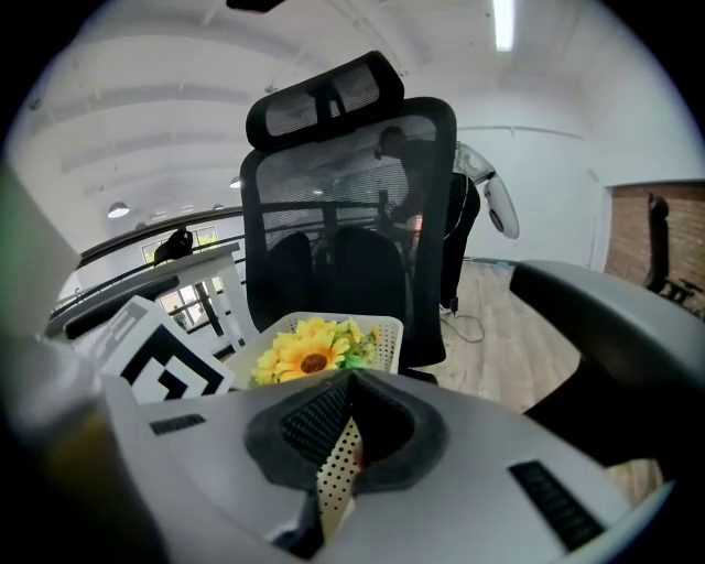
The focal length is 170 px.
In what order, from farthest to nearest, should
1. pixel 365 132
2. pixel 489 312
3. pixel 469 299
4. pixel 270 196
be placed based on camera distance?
1. pixel 469 299
2. pixel 489 312
3. pixel 270 196
4. pixel 365 132

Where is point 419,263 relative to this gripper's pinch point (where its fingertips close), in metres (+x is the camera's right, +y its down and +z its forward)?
(0.114, -0.087, 0.158)

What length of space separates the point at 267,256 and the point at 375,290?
25.3cm

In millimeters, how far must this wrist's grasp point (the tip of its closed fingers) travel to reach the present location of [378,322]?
186

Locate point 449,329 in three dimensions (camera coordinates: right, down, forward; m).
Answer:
(0.678, 0.325, 1.069)

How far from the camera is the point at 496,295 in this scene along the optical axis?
1.359 m

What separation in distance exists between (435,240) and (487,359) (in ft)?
3.189

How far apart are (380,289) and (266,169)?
38.8 centimetres

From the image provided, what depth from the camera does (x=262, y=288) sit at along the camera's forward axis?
364 mm

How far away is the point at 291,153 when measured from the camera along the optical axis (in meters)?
0.306

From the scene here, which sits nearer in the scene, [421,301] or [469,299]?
[421,301]

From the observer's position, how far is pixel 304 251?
326 mm

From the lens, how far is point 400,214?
26.4 centimetres

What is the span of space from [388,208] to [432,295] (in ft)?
0.546

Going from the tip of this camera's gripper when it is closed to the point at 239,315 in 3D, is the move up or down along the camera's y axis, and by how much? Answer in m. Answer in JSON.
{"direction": "down", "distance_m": 0.039}

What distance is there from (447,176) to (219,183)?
623.0cm

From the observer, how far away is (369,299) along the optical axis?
305mm

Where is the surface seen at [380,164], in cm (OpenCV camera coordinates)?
(4.7, -21.5, 26.0)

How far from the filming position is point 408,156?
241 mm

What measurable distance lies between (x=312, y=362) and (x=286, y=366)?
0.112 feet

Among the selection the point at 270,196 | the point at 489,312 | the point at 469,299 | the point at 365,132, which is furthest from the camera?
the point at 469,299

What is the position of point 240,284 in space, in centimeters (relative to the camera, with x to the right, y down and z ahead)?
(-32.4, 0.1, 42.1)

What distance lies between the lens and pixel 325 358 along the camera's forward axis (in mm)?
205

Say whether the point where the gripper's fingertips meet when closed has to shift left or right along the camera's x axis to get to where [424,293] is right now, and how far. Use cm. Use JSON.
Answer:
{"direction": "right", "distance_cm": 12.6}

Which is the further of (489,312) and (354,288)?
(489,312)

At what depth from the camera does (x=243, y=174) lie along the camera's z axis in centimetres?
34.4
